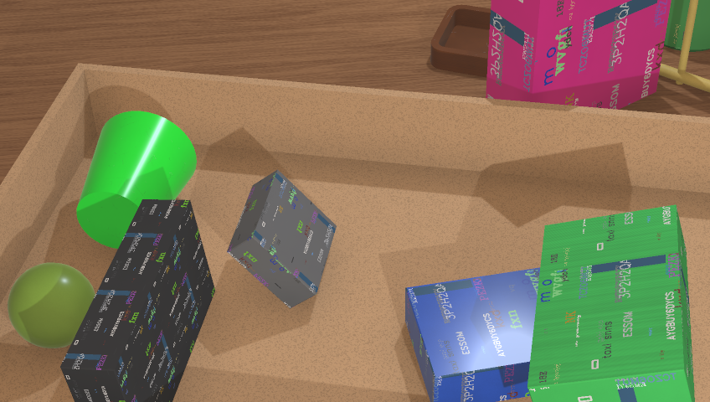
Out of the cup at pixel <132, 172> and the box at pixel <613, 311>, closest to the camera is the box.
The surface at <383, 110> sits 104 centimeters from the camera.
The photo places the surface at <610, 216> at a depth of 88 centimeters.
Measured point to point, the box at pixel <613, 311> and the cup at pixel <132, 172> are 39 centimeters apart.
